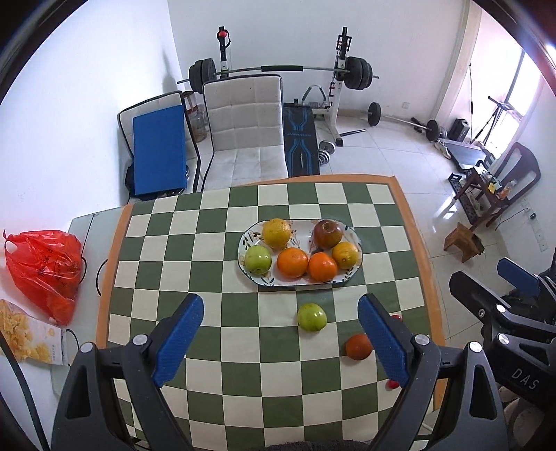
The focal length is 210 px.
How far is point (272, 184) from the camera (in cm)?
59.5
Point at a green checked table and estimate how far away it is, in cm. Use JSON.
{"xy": [208, 250], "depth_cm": 49.5}
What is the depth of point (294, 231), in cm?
50.7
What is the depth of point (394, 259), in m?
0.479
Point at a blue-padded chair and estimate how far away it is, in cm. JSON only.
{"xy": [158, 149], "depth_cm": 88.4}
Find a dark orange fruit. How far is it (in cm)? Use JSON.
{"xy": [358, 346], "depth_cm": 34.1}
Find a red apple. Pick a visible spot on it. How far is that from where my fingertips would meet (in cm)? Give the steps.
Where the fingertips would meet: at (279, 290), depth ≈ 13.1 cm
Red apple: at (327, 233), depth ≈ 44.4 cm
Ahead = object depth - fingertip depth = 44.4 - 13.1 = 31.3 cm
Right of the fingertips ≈ 10.3 cm
Down from the fingertips ≈ -3.8 cm
Total distance = √(ahead² + right² + down²) = √(31.3² + 10.3² + (-3.8)²) = 33.2 cm
